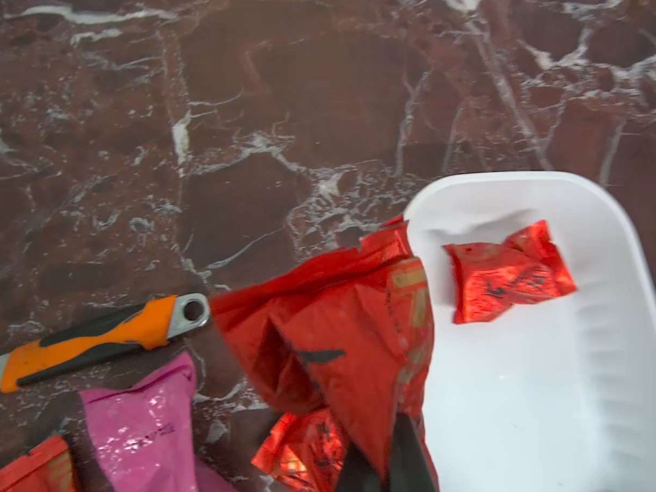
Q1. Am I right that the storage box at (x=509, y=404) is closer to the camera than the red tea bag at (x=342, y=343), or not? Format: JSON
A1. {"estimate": false}

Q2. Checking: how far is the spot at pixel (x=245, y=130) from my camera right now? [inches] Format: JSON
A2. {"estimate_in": 12.1}

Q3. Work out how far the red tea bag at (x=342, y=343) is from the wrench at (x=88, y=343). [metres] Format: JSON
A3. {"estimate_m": 0.233}

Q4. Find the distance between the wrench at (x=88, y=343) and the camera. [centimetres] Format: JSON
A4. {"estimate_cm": 25.6}

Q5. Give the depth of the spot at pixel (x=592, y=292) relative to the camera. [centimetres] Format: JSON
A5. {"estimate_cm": 25.4}

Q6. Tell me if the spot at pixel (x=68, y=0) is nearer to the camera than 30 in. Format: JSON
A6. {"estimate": true}

